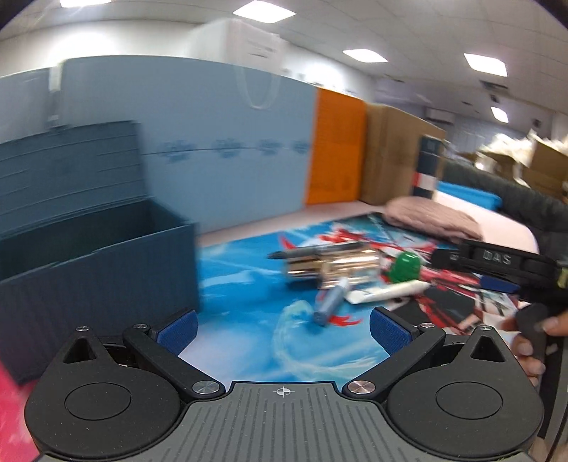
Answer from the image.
Operator: I want the one farther from the camera, the dark blue lidded storage box at pixel <89, 256> or the grey-blue marker at pixel <330, 302>.
Robot: The more distant is the grey-blue marker.
Operator: If you measured from the camera, would the point at <246, 58> or the white tube at pixel <387, 293> be closer?
Robot: That would be the white tube at pixel <387, 293>.
Operator: How far does the camera sit from the point at <416, 187>? Answer in cm.
Robot: Around 63.4 centimeters.
Operator: What distance is the green dome toy at pixel <405, 267> from the camera at? Answer in cm.
Robot: It's 32.0 centimeters away.
Operator: Is it the black pen at pixel <312, 251> or the point at <360, 93> that's closer to the camera?
Robot: The black pen at pixel <312, 251> is closer.
Operator: Of the point at <180, 209> and the point at <302, 20>, which is a longer way from the camera?
Robot: I think the point at <302, 20>.
Operator: Taking 10 centimeters as the threshold, is the point at <242, 278> beyond it from the camera? Reply YES or NO.
Robot: YES
